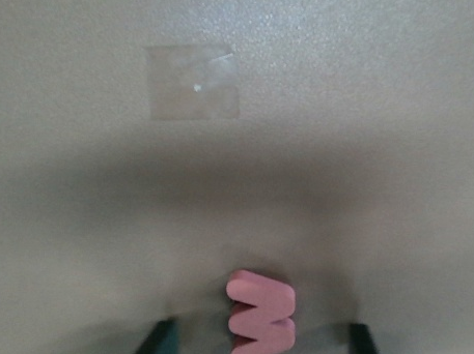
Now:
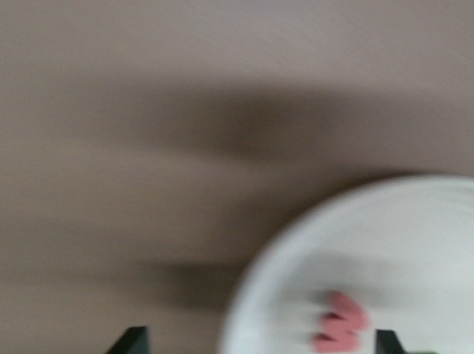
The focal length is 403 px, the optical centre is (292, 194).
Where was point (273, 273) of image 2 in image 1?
out of view
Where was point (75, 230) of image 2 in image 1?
out of view
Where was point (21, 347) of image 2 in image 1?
out of view
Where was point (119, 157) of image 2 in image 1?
out of view
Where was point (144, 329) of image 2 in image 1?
on the gripper
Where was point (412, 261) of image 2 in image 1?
out of view
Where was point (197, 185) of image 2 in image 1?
out of view
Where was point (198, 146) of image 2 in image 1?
out of view
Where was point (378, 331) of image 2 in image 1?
on the gripper
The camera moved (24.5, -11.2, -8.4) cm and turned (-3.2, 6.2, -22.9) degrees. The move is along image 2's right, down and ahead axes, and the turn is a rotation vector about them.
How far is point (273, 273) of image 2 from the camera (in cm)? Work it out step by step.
Same point in image 1: out of view, so can't triangulate
Depth by eye ≈ 19.6 cm
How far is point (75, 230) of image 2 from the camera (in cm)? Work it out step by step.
Same point in image 1: out of view, so can't triangulate
Depth by eye ≈ 20.4 cm
